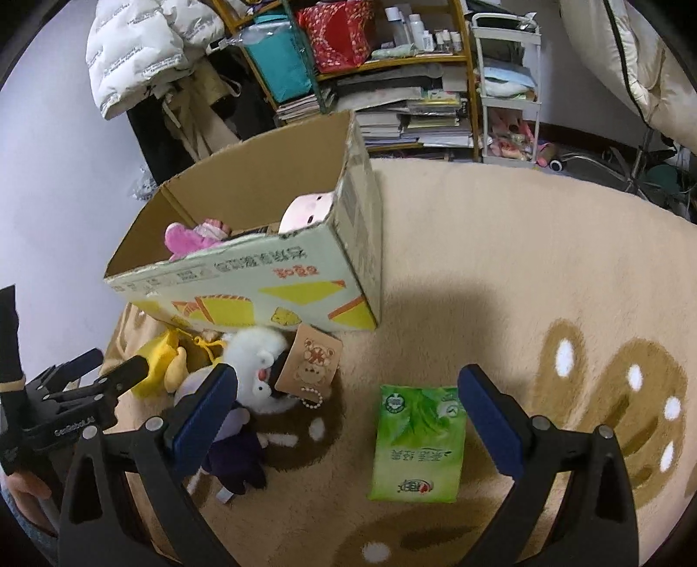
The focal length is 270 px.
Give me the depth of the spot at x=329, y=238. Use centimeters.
Approximately 11.8 centimeters
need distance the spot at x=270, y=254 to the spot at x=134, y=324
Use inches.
Approximately 14.6 inches
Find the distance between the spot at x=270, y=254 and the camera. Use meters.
Approximately 0.128 meters
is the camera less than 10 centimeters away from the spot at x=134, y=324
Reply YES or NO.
NO
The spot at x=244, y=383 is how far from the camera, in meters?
Approximately 0.168 meters
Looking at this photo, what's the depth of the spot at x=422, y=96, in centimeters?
Approximately 69.2 centimeters
